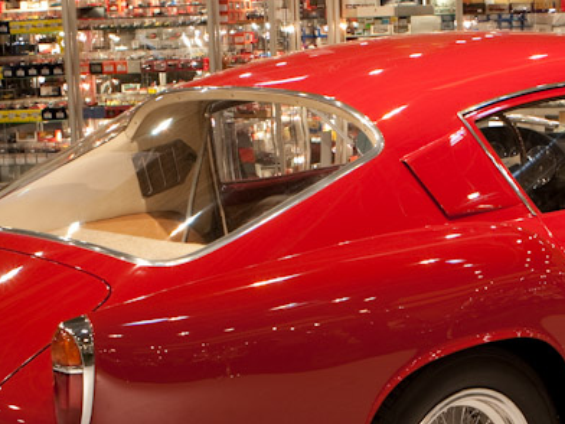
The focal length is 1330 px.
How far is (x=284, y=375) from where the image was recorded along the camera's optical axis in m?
2.72

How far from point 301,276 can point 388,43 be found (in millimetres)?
1207

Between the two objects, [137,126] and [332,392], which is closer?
[332,392]

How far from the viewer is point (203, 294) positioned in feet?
8.94

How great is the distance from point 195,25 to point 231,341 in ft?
26.8

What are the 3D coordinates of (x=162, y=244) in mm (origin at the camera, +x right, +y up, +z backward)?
(-265, -73, -2985)

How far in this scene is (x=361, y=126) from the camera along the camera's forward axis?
10.5 feet

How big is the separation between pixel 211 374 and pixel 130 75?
847 cm

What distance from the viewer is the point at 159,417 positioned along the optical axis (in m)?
2.61

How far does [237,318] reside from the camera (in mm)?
2707

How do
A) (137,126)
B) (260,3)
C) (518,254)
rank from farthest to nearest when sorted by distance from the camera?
1. (260,3)
2. (137,126)
3. (518,254)

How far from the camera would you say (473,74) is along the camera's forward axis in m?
3.44

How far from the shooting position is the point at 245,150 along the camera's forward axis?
151 inches

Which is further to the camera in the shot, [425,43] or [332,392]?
[425,43]

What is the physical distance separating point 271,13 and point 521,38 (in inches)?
266

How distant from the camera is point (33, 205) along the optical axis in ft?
11.4

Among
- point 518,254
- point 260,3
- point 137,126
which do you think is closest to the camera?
point 518,254

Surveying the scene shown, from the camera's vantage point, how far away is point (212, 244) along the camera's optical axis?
2.89 m

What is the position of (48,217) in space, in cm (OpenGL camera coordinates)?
(-57, -2, -336)

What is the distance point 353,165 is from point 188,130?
66 cm

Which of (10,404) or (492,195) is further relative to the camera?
(492,195)

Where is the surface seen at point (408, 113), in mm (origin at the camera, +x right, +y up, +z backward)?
(305, 239, -3219)

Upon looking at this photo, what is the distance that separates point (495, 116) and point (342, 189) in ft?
1.85
